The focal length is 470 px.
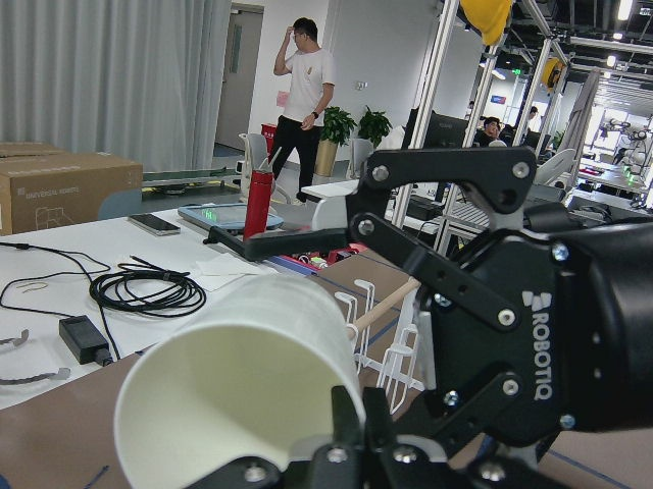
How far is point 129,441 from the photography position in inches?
5.65

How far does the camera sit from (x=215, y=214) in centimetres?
154.4

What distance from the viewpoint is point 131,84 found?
3.850 metres

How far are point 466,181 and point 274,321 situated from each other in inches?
3.42

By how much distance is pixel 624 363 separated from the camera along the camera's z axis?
0.489ft

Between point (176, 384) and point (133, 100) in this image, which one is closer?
point (176, 384)

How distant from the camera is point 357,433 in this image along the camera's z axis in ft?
0.414

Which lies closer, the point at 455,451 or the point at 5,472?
the point at 455,451

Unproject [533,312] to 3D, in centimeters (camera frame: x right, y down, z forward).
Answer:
(7.5, 2.4, 17.3)

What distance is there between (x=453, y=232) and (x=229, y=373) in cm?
186.2

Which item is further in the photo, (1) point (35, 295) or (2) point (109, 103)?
(2) point (109, 103)

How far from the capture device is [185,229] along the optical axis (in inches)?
56.58

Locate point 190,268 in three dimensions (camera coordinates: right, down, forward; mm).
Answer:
(-347, 55, 1185)

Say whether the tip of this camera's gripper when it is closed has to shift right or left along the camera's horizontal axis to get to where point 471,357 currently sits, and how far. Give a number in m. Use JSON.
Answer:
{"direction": "right", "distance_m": 0.041}

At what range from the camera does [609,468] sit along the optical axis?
2.154 ft

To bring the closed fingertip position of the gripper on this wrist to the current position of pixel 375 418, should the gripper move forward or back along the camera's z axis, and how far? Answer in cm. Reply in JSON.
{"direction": "back", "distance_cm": 2.6}

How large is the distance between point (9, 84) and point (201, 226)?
8.628 feet

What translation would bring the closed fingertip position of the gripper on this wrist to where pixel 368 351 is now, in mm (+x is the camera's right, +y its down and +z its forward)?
(57, 126, 661)

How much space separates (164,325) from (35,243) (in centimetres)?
48.8

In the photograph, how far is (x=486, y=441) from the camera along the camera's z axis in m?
0.203

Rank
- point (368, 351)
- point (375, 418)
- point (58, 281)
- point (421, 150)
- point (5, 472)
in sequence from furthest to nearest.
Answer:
point (58, 281), point (368, 351), point (5, 472), point (421, 150), point (375, 418)

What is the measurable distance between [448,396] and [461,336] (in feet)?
0.077

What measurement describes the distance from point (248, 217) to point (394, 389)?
2.721 feet

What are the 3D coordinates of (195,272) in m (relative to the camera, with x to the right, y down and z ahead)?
(-0.329, 0.064, 1.164)

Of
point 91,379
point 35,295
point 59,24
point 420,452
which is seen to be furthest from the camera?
point 59,24

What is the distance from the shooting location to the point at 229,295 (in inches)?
7.19

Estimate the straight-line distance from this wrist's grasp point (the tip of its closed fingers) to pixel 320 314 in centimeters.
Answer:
3.8
